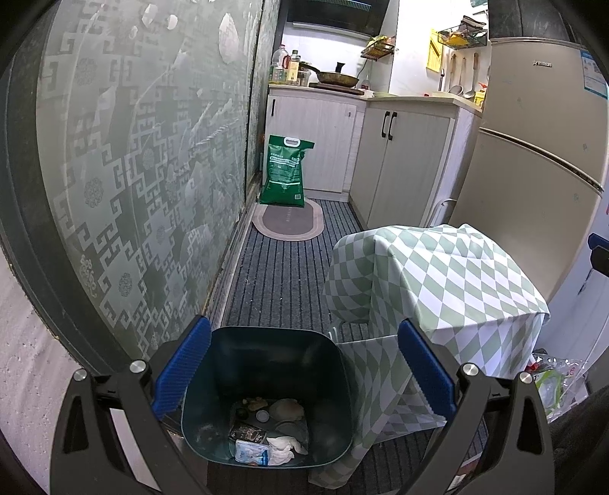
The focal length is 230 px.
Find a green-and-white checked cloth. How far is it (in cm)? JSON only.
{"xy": [447, 277], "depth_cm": 25.9}
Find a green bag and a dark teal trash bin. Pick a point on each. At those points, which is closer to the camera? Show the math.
Green bag: pixel (286, 152), depth ≈ 129.8 cm
Dark teal trash bin: pixel (246, 361), depth ≈ 39.9 cm
Depths: 39.9 < 129.8
Closer to the camera: dark teal trash bin
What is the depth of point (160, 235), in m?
0.305
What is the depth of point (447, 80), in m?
0.950
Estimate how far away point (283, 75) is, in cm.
110.0
